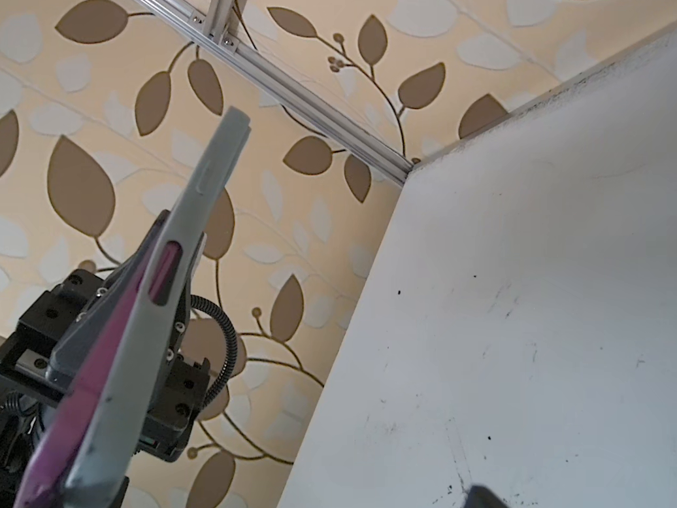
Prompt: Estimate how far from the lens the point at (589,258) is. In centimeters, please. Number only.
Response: 41.6

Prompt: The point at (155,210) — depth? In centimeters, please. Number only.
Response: 68.7

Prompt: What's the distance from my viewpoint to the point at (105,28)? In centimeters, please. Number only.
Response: 68.8

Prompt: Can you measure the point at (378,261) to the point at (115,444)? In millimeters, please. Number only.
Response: 684

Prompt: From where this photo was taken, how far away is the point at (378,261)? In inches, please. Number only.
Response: 30.0

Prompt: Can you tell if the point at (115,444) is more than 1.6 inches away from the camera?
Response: Yes

